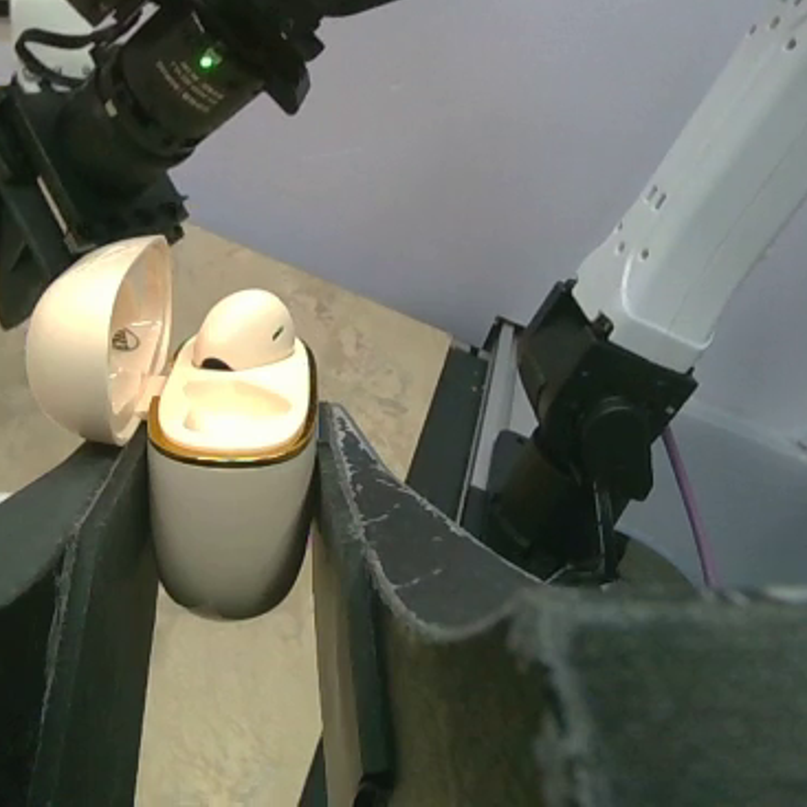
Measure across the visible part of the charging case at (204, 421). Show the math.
Real span ≈ 5.1 cm
Opposite edges: (90, 256), (301, 562)
Span in pixels = √((301 - 90)² + (562 - 256)²) = 372 px
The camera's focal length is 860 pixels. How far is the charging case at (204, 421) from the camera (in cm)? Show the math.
Depth = focal length × real span / span in pixels = 860 × 5.1 / 372 = 11.8 cm
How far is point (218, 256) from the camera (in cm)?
73.2
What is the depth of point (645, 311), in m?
0.41
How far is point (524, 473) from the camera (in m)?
0.48
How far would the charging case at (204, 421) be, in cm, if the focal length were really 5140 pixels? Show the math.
Depth = focal length × real span / span in pixels = 5140 × 5.1 / 372 = 70.5 cm
